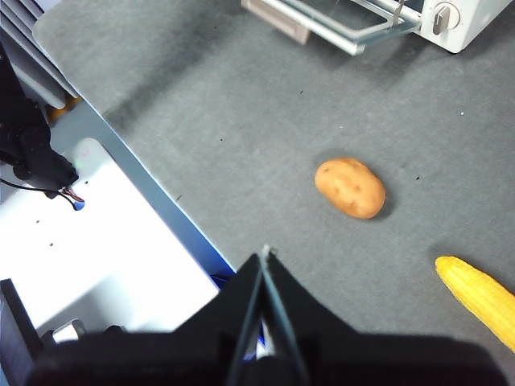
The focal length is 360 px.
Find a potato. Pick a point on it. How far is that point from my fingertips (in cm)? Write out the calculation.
Where the fingertips would meet: pixel (263, 261), depth ≈ 13.4 cm
Potato: pixel (344, 180), depth ≈ 43.1 cm
Ahead = object depth - fingertip depth = 43.1 - 13.4 = 29.7 cm
Right of the fingertips ≈ 9.5 cm
Down from the fingertips ≈ -3.9 cm
Straight-line distance = sqrt(ahead^2 + right^2 + down^2) = sqrt(29.7^2 + 9.5^2 + (-3.9)^2) = 31.4 cm
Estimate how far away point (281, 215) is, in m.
0.486
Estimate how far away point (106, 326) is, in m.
0.470
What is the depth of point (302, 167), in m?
0.507
